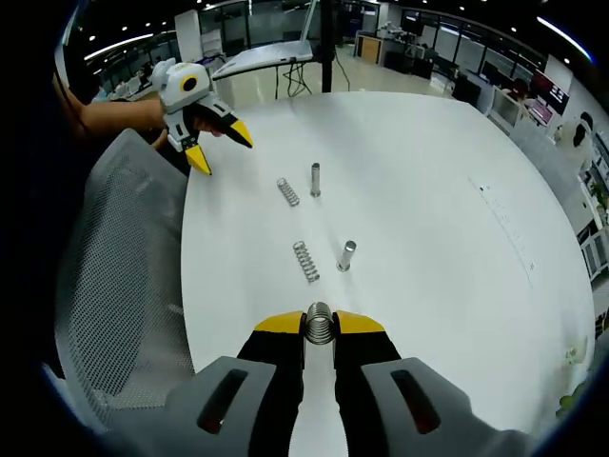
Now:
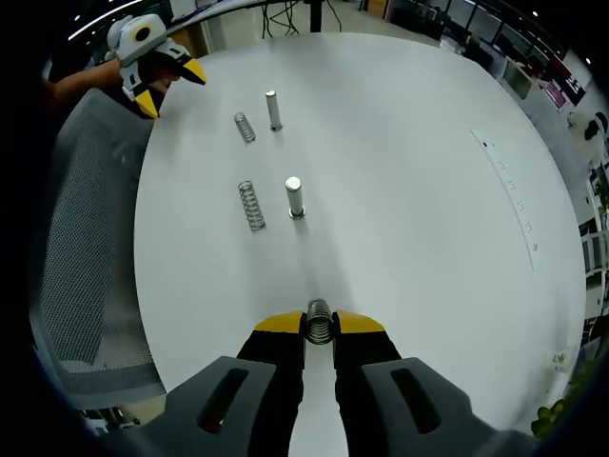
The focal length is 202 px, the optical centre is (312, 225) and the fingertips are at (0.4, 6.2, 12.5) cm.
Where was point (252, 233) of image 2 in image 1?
[308, 283]
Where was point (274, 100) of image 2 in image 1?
[317, 170]
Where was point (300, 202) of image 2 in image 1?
[348, 259]
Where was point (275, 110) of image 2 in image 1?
[317, 179]
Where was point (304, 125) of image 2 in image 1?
[335, 187]
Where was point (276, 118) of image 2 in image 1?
[316, 185]
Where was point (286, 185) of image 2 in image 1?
[345, 248]
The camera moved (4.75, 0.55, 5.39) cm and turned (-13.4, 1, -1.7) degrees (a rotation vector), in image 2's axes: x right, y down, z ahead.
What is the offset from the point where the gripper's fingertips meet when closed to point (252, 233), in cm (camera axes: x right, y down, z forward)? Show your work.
Same point in image 1: (308, 283)
Lens distortion: small
Corrected for the turn = (308, 283) rotated by (13.4, -1, 1.7) degrees = (304, 234)
Disparity in x = 304 - 252 = 52 px
Pixels from centre = 304 - 312 = -8 px
Depth = (focal length · move right - pixels from centre · move ahead) / disparity = (202 · 4.75 - (-8) · 5.39) / 52 = (959.5 - (-43.12)) / 52 = 1002.62 / 52 = 19.3 cm
Right of the camera = (x - centre x) · depth / focal length = (252 - 312) · 19.3 / 202 = -5.7 cm
Down from the camera = (y - centre y) · depth / focal length = (233 - 225) · 19.3 / 202 = 0.8 cm
From the fingertips = (right, down, depth) - fingertips = (-5.7, 0.8, 19.3) - (0.4, 6.2, 12.5) = (-6.1, -5.4, 6.8) cm
Would closing now pinch that exact spot? no
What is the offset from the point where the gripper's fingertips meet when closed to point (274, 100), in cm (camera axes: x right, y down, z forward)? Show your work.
Same point in image 1: (317, 170)
Lens distortion: too large to triangulate
Depth ≈ 18.9 cm
Right of the camera ≈ -4.1 cm
Down from the camera ≈ -13.7 cm
From the fingertips = (right, down, depth) - fingertips = (-4.1, -13.7, 18.9) - (0.4, 6.2, 12.5) = (-4.5, -19.9, 6.4) cm
Would closing now pinch that exact spot? no
